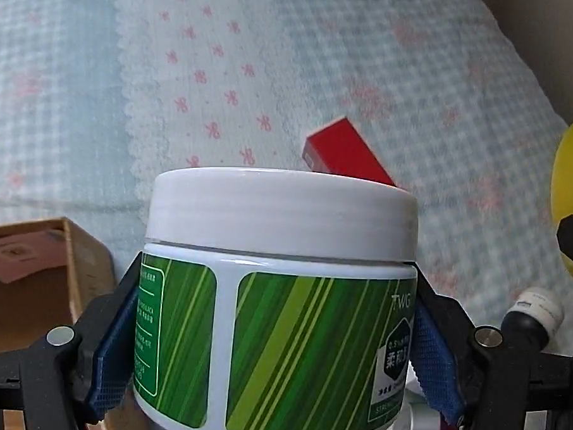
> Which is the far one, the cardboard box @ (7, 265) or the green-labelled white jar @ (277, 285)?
The cardboard box, I'd say.
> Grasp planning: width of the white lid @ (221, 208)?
Best guess: 1.5 cm.
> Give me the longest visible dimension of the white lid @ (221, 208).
Maybe 5.8 cm.
